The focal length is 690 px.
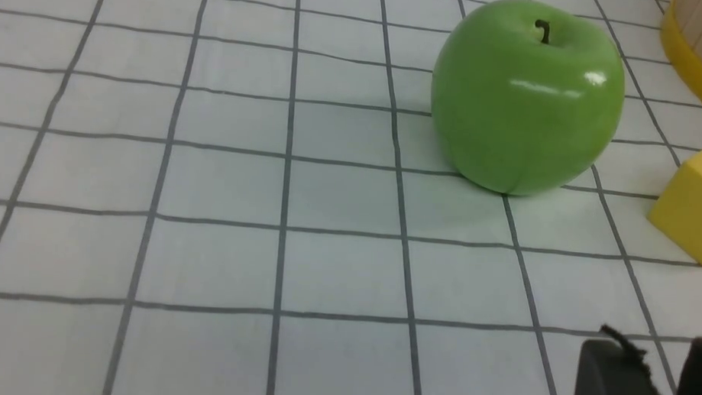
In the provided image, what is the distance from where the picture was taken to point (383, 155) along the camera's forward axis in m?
0.298

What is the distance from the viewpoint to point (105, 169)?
0.265 m

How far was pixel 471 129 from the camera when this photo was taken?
26.9 centimetres

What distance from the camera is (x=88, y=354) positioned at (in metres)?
0.210

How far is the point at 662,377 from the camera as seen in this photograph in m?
0.240

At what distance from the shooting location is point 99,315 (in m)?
0.220

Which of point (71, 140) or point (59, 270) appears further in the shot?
point (71, 140)

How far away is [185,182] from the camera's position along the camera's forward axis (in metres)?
0.267

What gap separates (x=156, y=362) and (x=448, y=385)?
0.302 ft

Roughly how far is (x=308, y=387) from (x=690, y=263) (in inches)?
6.86

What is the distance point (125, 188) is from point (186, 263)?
42 millimetres

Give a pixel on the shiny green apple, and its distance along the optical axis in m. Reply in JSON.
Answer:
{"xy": [528, 95], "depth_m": 0.253}

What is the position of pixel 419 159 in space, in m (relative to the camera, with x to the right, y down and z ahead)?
(0.030, -0.017, 0.301)

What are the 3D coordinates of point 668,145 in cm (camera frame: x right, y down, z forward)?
(16.1, -2.7, 34.6)

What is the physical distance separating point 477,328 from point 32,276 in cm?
14.8

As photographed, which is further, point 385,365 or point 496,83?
point 496,83

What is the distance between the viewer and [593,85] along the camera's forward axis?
25.5cm

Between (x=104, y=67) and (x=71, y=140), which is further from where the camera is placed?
(x=104, y=67)
